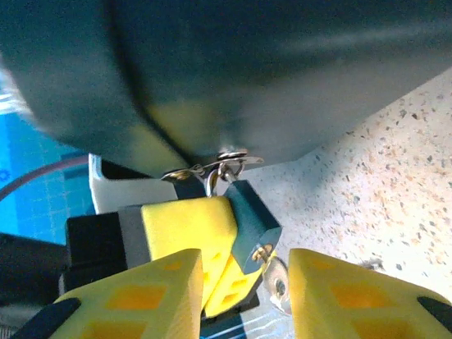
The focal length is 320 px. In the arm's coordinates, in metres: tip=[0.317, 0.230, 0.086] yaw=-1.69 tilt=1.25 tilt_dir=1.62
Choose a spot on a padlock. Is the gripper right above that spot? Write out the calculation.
Padlock: pixel (252, 224)
Going straight down, the gripper lands at: (451, 200)
Error right in the picture ≈ -0.015 m
Error up in the picture ≈ -0.002 m
Picture right, in the arm's axes = (cos(yaw), sin(yaw)) = (cos(-1.69), sin(-1.69)) = (-0.119, -0.993)
Picture up, in the arm's axes = (-sin(yaw), cos(yaw)) = (0.993, -0.119)
Move = error right · picture right + error up · picture up = -0.015 · (-0.119, -0.993) + (-0.002) · (0.993, -0.119) = (0.000, 0.015) m
New position = tip + move = (0.317, 0.230) + (0.000, 0.015) = (0.317, 0.245) m
Distance to move = √(0.000² + 0.015²) = 0.015 m
Lined up (within 0.02 m)? 0.015 < 0.02, so yes
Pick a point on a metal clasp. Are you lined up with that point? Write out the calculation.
Metal clasp: pixel (223, 160)
Going straight down, the gripper lands at: (451, 200)
Error right in the picture ≈ -0.040 m
Error up in the picture ≈ 0.007 m
Picture right, in the arm's axes = (cos(yaw), sin(yaw)) = (cos(-1.69), sin(-1.69)) = (-0.119, -0.993)
Picture up, in the arm's axes = (-sin(yaw), cos(yaw)) = (0.993, -0.119)
Move = error right · picture right + error up · picture up = -0.040 · (-0.119, -0.993) + 0.007 · (0.993, -0.119) = (0.012, 0.039) m
New position = tip + move = (0.317, 0.230) + (0.012, 0.039) = (0.329, 0.269) m
Distance to move = √(0.012² + 0.039²) = 0.041 m
Lined up (within 0.02 m)? 0.041 ≥ 0.02, so no
